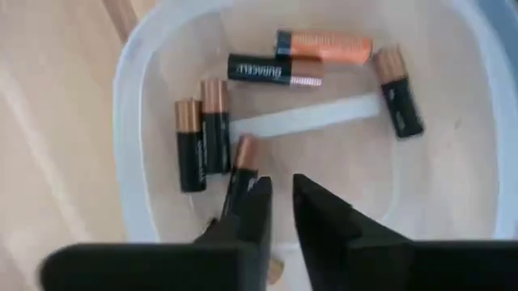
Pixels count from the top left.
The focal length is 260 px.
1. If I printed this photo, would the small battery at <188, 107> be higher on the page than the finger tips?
Yes.
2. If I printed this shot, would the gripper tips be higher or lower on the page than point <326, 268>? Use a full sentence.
In the shot, the gripper tips appear higher than point <326, 268>.
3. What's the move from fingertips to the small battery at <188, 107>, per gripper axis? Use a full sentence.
For the jaws to reach the small battery at <188, 107>, they need to travel 48 mm left, 25 mm up and 44 mm forward.
